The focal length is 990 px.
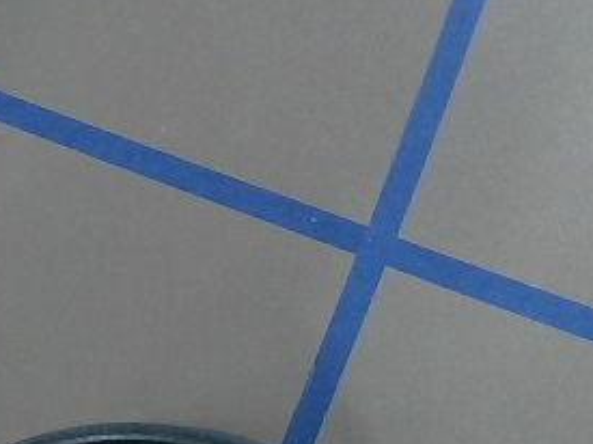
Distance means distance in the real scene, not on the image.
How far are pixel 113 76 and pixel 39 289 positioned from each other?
77 millimetres

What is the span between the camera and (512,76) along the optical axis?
1.114 feet

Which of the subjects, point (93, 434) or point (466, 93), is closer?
point (93, 434)

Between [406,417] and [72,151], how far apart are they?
0.142m

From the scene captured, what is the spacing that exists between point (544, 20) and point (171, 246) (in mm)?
140

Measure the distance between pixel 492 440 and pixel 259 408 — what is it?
0.074 m

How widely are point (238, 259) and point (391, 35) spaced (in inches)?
3.48

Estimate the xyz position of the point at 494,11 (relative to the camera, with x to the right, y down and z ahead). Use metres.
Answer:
(0.062, -0.067, 0.343)

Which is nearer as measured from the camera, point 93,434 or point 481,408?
point 93,434

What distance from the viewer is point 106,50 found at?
0.342 metres

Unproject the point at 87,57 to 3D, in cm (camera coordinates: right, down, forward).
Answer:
(-7.2, -5.7, 34.2)

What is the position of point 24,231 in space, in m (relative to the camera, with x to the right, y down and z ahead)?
(-0.093, 0.003, 0.334)

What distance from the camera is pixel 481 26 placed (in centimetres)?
34.2

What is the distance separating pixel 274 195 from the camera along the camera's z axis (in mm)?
335

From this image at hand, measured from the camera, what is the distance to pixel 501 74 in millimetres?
340

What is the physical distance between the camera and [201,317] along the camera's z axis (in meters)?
0.329

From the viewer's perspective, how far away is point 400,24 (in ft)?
1.122

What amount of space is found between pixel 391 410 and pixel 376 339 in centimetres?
2.3

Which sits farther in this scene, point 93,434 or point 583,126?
point 583,126

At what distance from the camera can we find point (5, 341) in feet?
1.078

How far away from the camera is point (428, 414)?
0.325 meters
